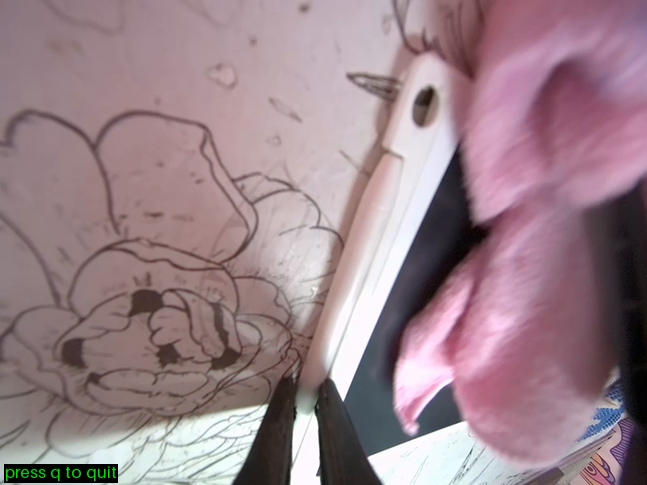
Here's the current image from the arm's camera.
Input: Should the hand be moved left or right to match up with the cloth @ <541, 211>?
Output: right
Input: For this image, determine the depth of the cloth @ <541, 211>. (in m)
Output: about 0.067 metres
